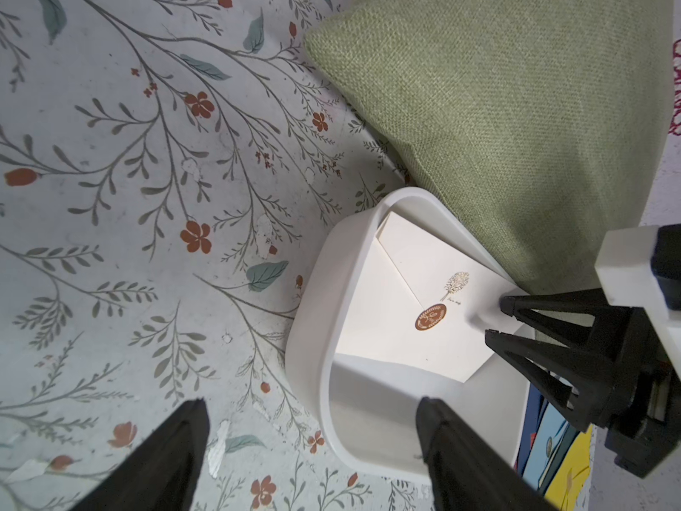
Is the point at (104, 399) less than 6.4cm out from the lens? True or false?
False.
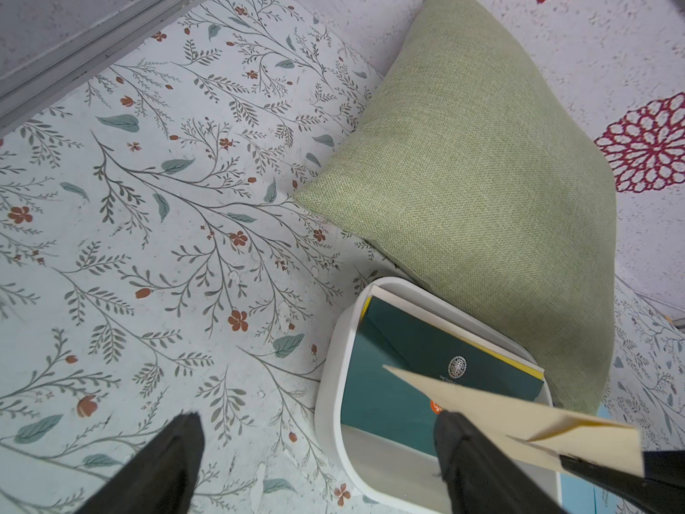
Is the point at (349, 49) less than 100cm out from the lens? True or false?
True.
